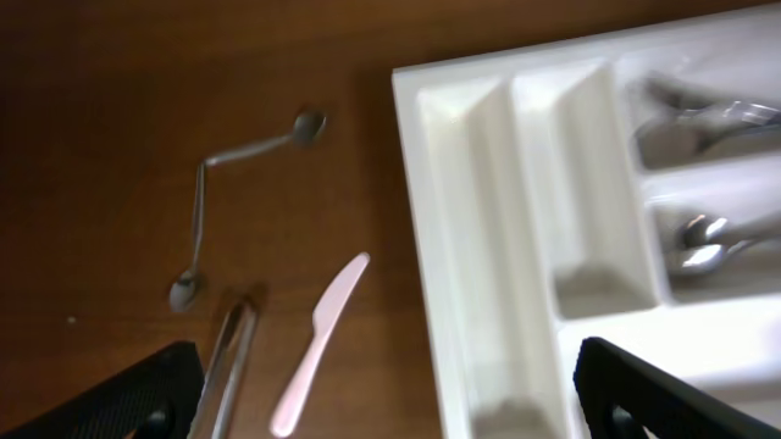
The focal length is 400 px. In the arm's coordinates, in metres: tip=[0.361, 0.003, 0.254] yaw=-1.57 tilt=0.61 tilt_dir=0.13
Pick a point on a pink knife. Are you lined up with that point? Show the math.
Pink knife: at (337, 293)
Spot straight below the gripper: (416, 301)
Offset right in the picture ≈ -0.072 m
Offset up in the picture ≈ 0.006 m
Picture right, in the arm's axes = (cos(yaw), sin(yaw)) = (cos(-1.57), sin(-1.57)) = (0.001, -1.000)
Picture up, in the arm's axes = (-sin(yaw), cos(yaw)) = (1.000, 0.001)
Move = offset right × picture right + offset up × picture up = -0.072 × (0.001, -1.000) + 0.006 × (1.000, 0.001) = (0.006, 0.072) m
New position = tip + move = (0.361, 0.003) + (0.006, 0.072) = (0.367, 0.075) m
Distance to move = √(0.006² + 0.072²) = 0.072 m
Lined up (within 0.02 m)? 0.072 ≥ 0.02, so no
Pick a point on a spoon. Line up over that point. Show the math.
Spoon: at (310, 121)
Spot straight below the gripper: (416, 301)
Offset right in the picture ≈ -0.104 m
Offset up in the picture ≈ 0.170 m
Picture right, in the arm's axes = (cos(yaw), sin(yaw)) = (cos(-1.57), sin(-1.57)) = (0.001, -1.000)
Picture up, in the arm's axes = (-sin(yaw), cos(yaw)) = (1.000, 0.001)
Move = offset right × picture right + offset up × picture up = -0.104 × (0.001, -1.000) + 0.170 × (1.000, 0.001) = (0.170, 0.104) m
New position = tip + move = (0.361, 0.003) + (0.170, 0.104) = (0.531, 0.107) m
Distance to move = √(0.170² + 0.104²) = 0.199 m
Lined up before the move (within 0.02 m)? 0.199 ≥ 0.02, so no
